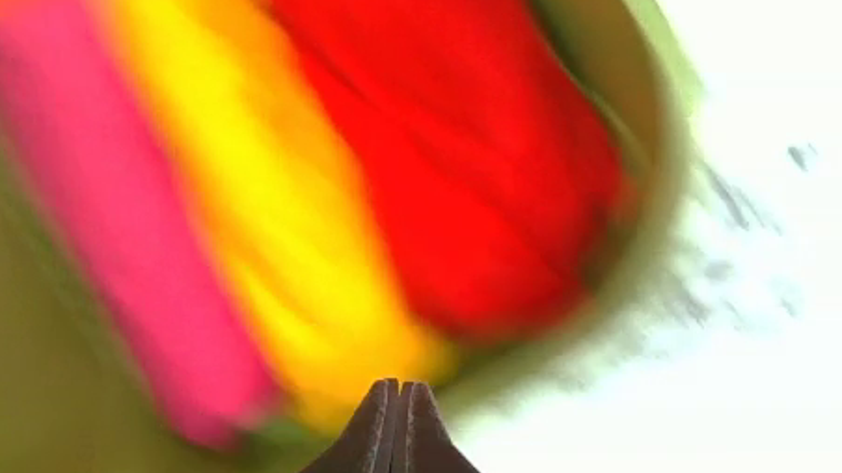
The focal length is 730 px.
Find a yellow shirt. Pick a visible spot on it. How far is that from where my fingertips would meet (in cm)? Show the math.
Where the fingertips would meet: at (402, 397), depth: about 14.9 cm
Yellow shirt: at (269, 175), depth: about 31.1 cm
Ahead = object depth - fingertip depth = 31.1 - 14.9 = 16.2 cm
Right of the fingertips: about -6.4 cm
Down from the fingertips: about -7.4 cm
Straight-line distance = sqrt(ahead^2 + right^2 + down^2) = sqrt(16.2^2 + (-6.4)^2 + (-7.4)^2) = 18.9 cm
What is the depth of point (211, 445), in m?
0.327
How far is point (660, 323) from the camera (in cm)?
38.6
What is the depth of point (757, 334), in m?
0.379
